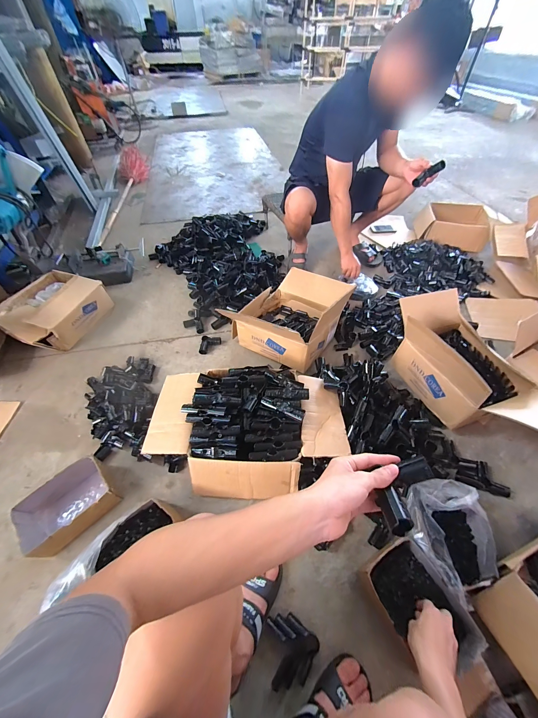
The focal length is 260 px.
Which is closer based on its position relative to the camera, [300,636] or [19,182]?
[300,636]

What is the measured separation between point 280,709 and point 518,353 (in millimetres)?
1185

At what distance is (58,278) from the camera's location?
123.3 centimetres

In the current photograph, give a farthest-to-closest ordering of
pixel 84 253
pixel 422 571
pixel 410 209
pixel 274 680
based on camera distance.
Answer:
pixel 410 209 > pixel 84 253 > pixel 422 571 > pixel 274 680

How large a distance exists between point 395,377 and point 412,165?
2.860 feet

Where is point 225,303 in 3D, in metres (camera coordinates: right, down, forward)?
(-0.202, -0.257, 1.202)

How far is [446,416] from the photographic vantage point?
0.853 m

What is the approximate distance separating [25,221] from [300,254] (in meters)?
1.347

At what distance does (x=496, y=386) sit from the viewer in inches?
33.81

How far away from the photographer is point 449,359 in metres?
0.771

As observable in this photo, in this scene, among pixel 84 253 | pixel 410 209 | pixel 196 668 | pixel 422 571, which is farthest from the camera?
pixel 410 209

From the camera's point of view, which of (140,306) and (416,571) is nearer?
(416,571)

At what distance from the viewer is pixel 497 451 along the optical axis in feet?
2.778

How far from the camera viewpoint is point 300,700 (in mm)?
528

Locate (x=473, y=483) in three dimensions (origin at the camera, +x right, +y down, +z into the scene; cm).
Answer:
(61.1, 37.2, 77.5)

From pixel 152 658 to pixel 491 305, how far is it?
1661 millimetres

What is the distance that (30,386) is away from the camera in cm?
101.8

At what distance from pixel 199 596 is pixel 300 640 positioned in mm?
488

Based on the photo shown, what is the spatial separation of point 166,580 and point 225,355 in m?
0.871

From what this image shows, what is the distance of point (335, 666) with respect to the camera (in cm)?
54.4

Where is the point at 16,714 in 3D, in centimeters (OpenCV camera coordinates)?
(-15.8, 22.2, 16.2)

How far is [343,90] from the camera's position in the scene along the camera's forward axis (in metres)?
1.005

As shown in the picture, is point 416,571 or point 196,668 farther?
point 416,571
